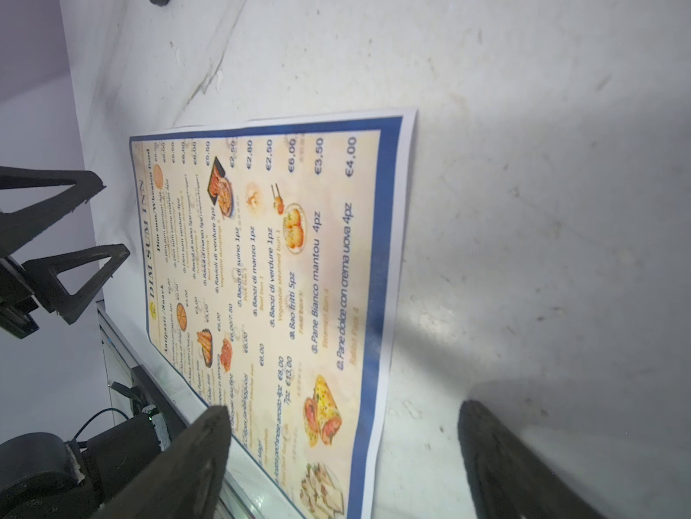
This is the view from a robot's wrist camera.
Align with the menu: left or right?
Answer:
left
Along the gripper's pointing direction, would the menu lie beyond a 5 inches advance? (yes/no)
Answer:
no
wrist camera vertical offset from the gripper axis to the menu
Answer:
1.7 inches up
